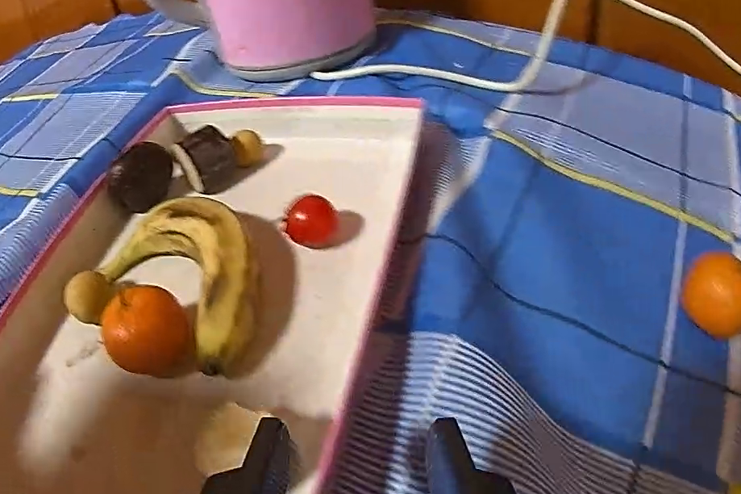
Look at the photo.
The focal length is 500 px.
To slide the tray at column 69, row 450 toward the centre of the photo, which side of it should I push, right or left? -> left
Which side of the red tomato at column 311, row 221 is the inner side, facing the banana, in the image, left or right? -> left
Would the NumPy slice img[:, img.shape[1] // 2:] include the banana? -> no
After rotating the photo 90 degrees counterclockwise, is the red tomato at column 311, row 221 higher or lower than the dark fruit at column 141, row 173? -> higher
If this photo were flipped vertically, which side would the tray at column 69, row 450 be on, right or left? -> left
